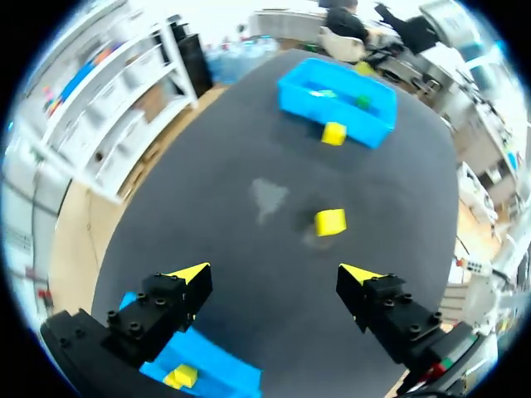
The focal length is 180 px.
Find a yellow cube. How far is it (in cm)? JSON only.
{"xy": [330, 221], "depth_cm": 22.8}
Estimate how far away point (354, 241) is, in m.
0.247
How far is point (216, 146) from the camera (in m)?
0.315
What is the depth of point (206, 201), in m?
0.277
